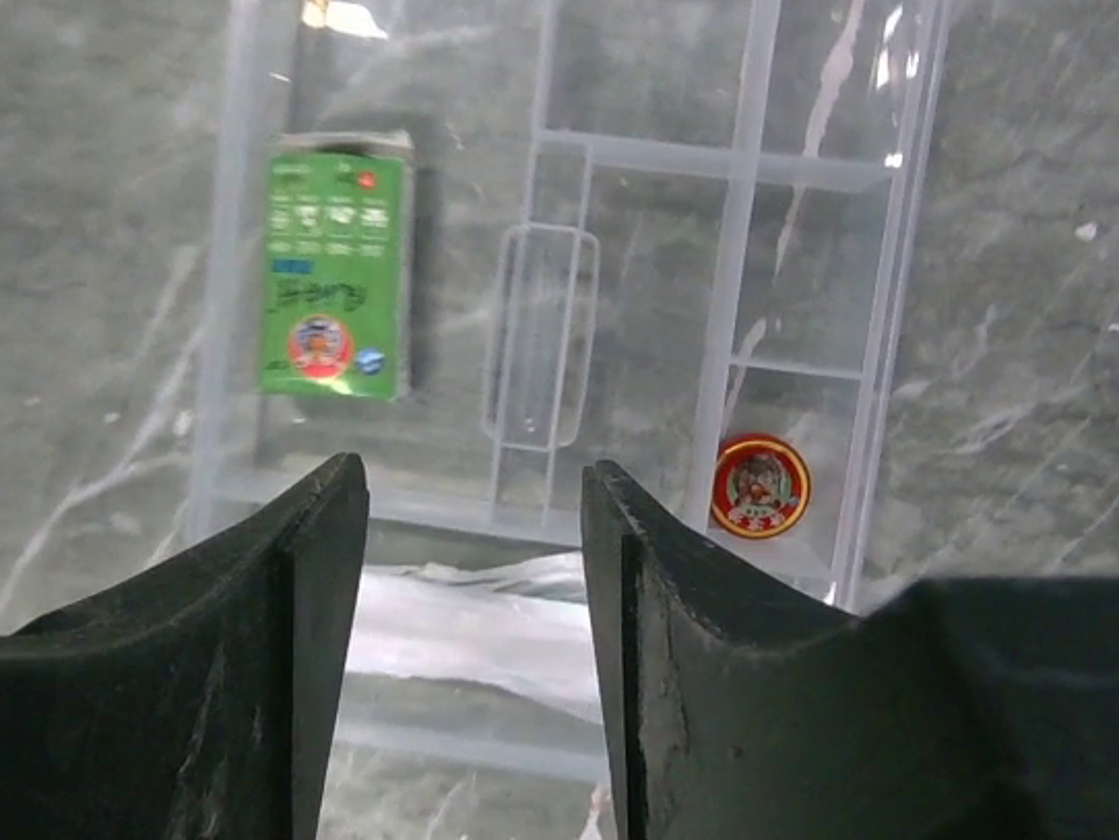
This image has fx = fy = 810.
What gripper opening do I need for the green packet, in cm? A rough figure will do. 3
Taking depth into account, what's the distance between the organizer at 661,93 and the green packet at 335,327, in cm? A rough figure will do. 10
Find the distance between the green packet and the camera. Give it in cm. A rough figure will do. 19
